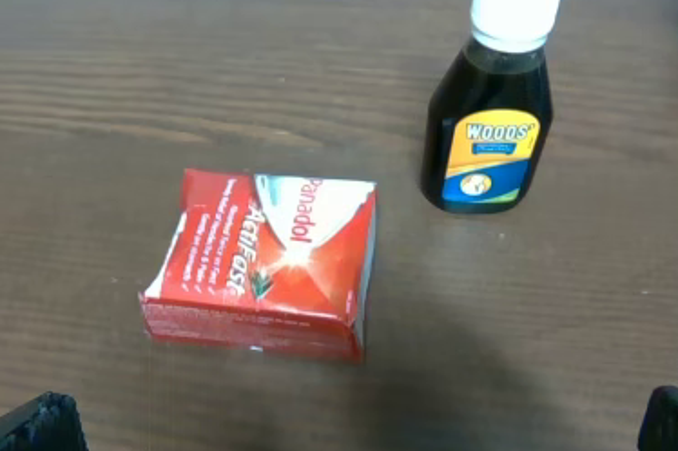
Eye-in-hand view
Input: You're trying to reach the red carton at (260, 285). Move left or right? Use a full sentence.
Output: The lateral correction needed for the red carton at (260, 285) is to the left.
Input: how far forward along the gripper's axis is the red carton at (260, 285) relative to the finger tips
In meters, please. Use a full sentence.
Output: Measured along the approach axis, the fingertips are short of the red carton at (260, 285) by 0.114 m.
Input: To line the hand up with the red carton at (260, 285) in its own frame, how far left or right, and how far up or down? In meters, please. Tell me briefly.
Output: Move the gripper 0.032 m left and 0.048 m down.
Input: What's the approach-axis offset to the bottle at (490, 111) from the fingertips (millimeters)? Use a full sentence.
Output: In the pointing direction, the distance still to close between the jaws and the bottle at (490, 111) is 158 mm.
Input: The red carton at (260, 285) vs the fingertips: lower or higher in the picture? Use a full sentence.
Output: The red carton at (260, 285) is higher in the picture.
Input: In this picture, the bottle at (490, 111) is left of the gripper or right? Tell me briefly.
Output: The bottle at (490, 111) lies to the gripper's right.
